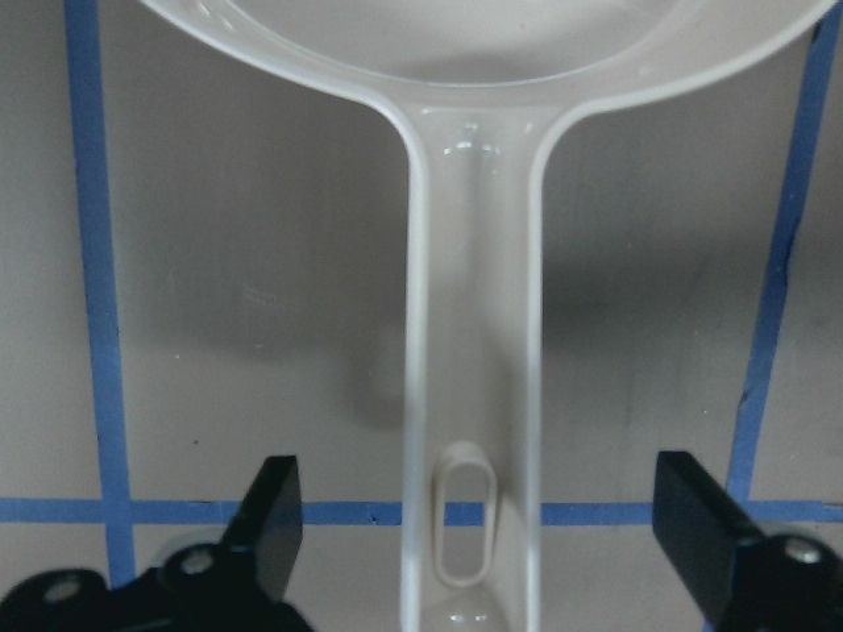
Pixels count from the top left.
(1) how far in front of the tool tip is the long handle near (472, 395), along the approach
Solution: 0.035 meters
